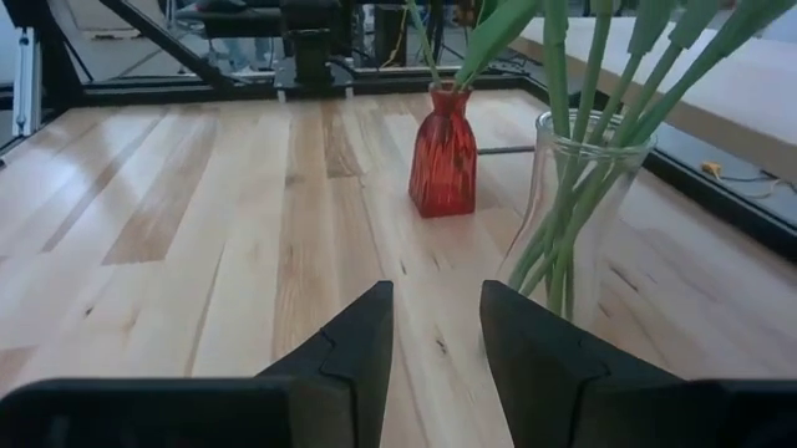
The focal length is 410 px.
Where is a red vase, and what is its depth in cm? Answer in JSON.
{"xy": [443, 159], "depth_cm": 35.1}
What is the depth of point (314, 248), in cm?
32.8
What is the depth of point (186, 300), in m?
0.28
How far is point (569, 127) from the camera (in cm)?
16.2
